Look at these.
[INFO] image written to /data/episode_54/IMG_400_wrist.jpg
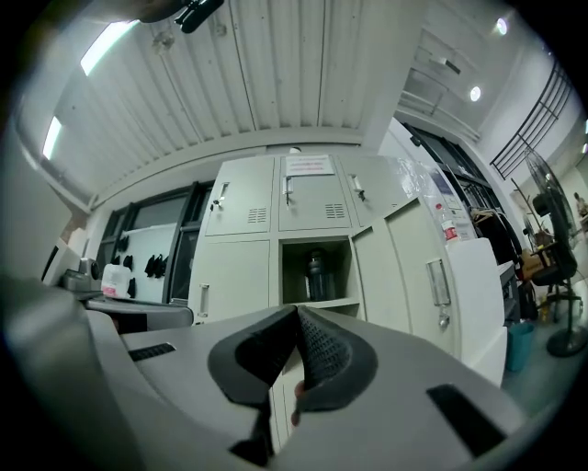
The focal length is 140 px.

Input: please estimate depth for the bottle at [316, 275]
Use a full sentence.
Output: Looking through the camera, the bottle at [316, 275] is about 49.3 centimetres away.
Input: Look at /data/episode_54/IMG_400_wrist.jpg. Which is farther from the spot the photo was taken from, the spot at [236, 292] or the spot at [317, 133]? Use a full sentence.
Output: Of the spot at [236, 292] and the spot at [317, 133], the camera is farther from the spot at [317, 133].
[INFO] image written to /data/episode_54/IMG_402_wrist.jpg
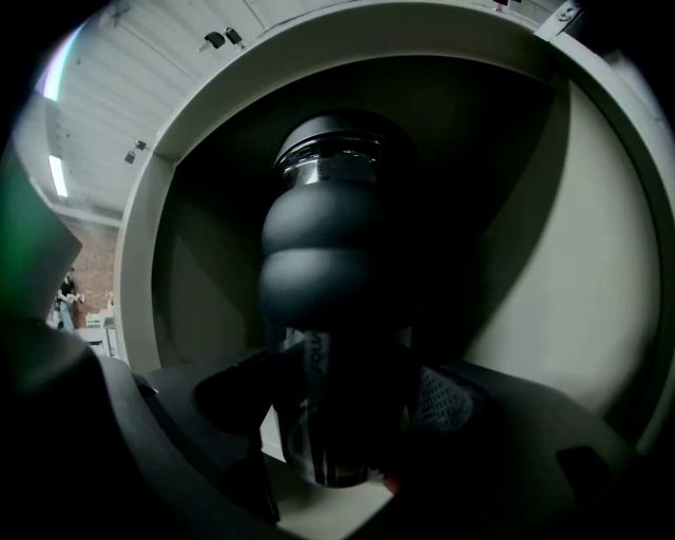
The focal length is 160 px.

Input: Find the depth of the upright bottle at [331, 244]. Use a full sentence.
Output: The distance from the camera to the upright bottle at [331, 244] is 7.1 centimetres.
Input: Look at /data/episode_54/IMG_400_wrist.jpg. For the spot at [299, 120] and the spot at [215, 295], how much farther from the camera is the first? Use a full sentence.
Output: The camera's distance to the spot at [299, 120] is greater than its distance to the spot at [215, 295] by 94.2 centimetres.
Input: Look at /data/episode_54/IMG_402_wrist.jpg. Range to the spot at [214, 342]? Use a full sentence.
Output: The camera sees the spot at [214, 342] at a depth of 12.6 centimetres.
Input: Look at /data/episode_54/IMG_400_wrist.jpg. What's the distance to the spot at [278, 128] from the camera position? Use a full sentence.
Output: The range from the camera to the spot at [278, 128] is 141.0 centimetres.
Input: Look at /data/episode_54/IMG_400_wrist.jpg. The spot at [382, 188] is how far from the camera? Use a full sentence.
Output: The distance between the camera and the spot at [382, 188] comes out to 56.7 centimetres.
